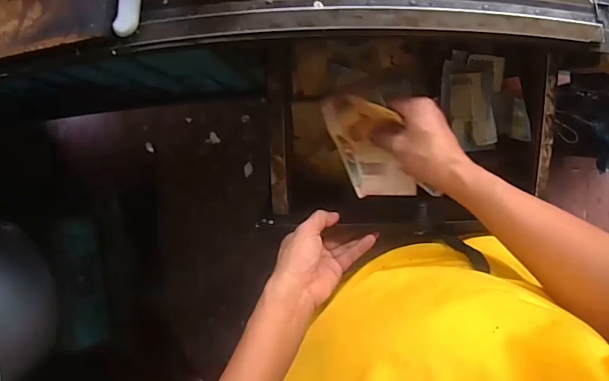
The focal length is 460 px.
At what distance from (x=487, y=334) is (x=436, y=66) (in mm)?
399

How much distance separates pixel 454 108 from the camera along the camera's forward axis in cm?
57.2

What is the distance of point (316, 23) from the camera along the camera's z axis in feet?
1.373

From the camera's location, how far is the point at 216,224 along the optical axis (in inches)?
50.70

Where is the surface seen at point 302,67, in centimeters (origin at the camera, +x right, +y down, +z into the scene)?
(-0.5, -16.3, 58.9)

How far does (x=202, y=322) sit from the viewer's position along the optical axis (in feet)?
4.110

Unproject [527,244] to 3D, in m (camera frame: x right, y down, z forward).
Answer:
(0.201, 0.049, 0.377)

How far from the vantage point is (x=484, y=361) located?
0.246 metres

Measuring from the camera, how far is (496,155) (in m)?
0.605

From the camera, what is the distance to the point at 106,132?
4.248ft

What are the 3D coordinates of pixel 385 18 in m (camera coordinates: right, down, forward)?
(0.075, -0.169, 0.417)

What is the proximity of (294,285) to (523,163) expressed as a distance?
13.97 inches

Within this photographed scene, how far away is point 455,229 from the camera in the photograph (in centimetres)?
55.0

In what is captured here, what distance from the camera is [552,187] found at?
1268 millimetres
